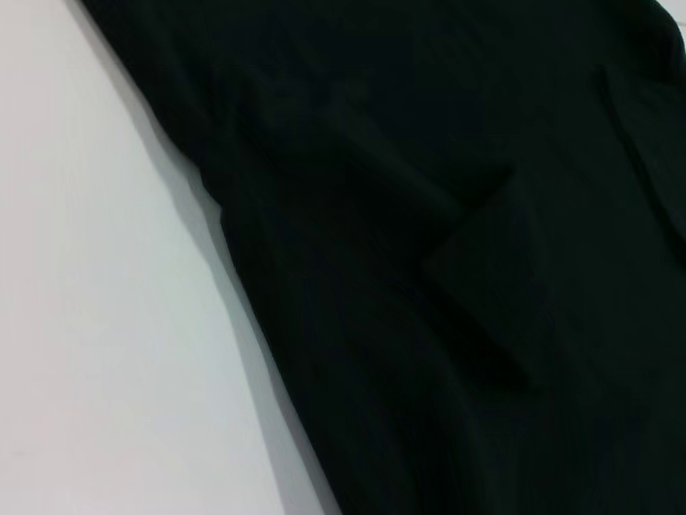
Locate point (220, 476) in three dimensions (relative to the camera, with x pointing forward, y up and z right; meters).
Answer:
(0.197, -0.065, -0.036)

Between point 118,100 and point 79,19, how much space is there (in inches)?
1.65

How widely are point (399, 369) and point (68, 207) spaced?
0.127 m

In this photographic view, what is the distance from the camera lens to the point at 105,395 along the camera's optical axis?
19.5 cm

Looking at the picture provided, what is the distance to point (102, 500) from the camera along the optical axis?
0.585 ft

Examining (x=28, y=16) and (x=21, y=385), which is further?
(x=28, y=16)

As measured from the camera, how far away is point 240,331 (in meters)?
0.228

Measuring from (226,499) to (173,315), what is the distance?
0.061 metres

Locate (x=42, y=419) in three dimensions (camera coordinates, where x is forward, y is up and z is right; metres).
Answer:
(0.182, -0.044, -0.082)

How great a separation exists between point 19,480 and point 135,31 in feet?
0.581

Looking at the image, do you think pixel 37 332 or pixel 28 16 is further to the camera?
pixel 28 16

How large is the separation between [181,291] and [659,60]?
45.7 centimetres

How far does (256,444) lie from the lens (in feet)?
0.683

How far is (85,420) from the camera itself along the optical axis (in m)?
0.188

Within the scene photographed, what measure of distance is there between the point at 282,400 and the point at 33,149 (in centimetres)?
11.9

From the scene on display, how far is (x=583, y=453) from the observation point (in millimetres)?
273

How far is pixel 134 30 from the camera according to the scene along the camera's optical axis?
0.269 m

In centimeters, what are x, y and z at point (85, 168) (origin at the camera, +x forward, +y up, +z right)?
(23.1, 3.1, -8.9)

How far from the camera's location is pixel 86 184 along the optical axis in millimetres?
228

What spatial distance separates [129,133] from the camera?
0.248 m
